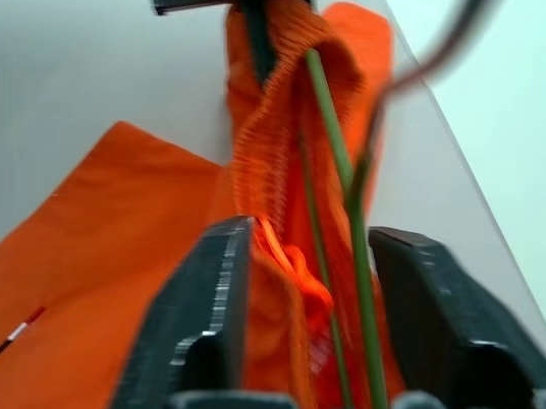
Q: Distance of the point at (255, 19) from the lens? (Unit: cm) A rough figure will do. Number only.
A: 17
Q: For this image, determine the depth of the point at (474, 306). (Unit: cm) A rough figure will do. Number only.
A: 6
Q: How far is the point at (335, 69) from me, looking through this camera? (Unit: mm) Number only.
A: 146
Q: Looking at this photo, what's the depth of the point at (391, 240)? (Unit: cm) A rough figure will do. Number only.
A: 9
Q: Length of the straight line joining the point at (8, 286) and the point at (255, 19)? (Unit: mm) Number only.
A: 207
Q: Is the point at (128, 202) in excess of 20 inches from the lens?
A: No.
